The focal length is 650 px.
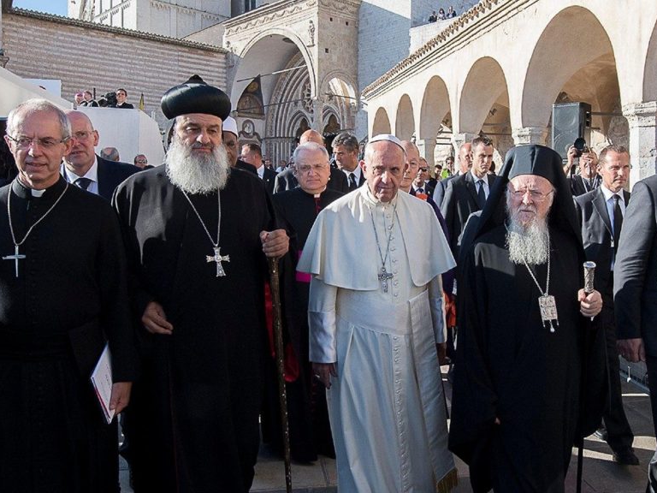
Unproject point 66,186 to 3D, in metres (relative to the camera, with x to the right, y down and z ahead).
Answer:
(-1.00, -0.23, 2.51)

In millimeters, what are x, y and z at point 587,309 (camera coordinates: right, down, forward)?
(1072, 260, 2674)

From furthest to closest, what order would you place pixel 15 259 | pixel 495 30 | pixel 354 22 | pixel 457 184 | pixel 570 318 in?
pixel 354 22, pixel 495 30, pixel 457 184, pixel 570 318, pixel 15 259

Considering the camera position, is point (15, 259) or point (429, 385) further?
point (429, 385)

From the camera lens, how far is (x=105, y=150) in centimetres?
817

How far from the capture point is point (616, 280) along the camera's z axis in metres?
3.09

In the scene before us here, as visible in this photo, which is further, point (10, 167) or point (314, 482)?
point (10, 167)

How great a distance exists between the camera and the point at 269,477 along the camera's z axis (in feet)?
11.8

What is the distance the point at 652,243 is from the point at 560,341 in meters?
0.71

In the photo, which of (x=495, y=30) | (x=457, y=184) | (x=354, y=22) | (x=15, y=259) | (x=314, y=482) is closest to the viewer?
(x=15, y=259)

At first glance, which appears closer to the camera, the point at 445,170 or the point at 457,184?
the point at 457,184

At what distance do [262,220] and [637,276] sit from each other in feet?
5.80

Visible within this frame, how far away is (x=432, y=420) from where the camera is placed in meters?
3.07

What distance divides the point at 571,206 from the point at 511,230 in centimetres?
28

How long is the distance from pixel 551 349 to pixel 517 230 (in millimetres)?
525

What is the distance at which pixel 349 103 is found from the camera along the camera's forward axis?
30221mm

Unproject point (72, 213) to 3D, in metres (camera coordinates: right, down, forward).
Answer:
(-0.96, -0.12, 2.46)

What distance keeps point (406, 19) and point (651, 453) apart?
1071 inches

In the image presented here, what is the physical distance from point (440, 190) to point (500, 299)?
351cm

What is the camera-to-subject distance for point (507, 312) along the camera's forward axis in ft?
9.14

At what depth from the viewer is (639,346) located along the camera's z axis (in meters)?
2.99

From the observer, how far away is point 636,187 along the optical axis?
3.14 meters

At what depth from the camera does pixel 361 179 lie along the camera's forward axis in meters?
6.11
